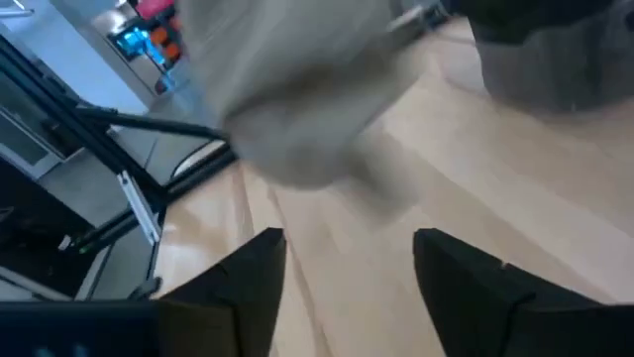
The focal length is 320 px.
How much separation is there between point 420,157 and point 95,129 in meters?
0.544

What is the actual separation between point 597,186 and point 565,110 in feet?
0.373

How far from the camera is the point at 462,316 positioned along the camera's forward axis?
0.251ft

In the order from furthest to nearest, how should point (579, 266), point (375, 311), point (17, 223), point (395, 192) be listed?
point (17, 223) > point (395, 192) > point (375, 311) > point (579, 266)

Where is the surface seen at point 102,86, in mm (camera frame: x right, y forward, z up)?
(-3097, 4565, 1355)

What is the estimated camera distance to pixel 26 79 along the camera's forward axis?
0.504 m

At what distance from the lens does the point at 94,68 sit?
14.587ft

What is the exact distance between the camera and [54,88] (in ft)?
1.708

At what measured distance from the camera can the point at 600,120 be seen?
0.311 meters

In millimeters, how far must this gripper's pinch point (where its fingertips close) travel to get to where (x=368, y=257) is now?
230

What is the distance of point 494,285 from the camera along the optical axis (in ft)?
0.214

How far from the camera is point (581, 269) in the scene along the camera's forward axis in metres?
0.229

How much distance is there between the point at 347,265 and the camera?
1.093 ft

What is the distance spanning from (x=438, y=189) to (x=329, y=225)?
0.131m

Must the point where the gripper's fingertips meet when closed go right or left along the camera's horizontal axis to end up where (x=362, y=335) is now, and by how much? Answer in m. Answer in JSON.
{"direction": "right", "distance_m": 0.026}

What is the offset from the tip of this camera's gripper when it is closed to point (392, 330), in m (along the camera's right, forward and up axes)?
(0.050, 0.154, -0.104)

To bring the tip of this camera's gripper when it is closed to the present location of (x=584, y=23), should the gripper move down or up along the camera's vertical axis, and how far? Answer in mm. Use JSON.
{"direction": "up", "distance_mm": 158}

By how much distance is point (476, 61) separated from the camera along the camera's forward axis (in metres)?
0.494

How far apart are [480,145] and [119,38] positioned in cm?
532.0

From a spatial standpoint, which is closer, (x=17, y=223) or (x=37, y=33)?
(x=17, y=223)

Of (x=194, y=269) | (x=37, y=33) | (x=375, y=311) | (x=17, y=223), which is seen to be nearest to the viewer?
(x=375, y=311)

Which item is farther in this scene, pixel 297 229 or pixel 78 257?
pixel 78 257

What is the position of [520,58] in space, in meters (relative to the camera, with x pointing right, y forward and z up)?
(0.213, 0.336, 0.130)

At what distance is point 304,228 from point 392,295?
0.155 metres

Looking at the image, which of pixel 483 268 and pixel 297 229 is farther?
pixel 297 229

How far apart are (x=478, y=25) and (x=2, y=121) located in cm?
478.6

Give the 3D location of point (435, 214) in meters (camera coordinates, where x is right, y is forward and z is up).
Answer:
(0.118, 0.327, -0.034)
